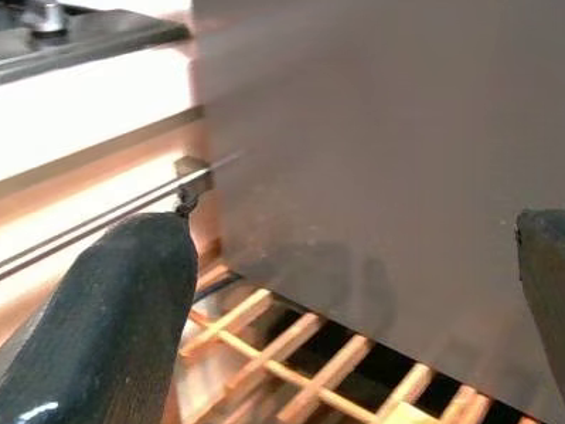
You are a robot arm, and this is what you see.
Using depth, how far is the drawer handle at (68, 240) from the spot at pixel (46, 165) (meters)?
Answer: 0.048 m
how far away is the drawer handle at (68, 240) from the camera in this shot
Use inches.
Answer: 14.5 in
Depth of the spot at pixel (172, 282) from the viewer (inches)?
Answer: 3.4 in
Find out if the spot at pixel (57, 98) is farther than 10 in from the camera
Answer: yes
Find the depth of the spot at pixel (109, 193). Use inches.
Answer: 15.4 in
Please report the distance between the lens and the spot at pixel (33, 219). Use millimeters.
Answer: 358 mm
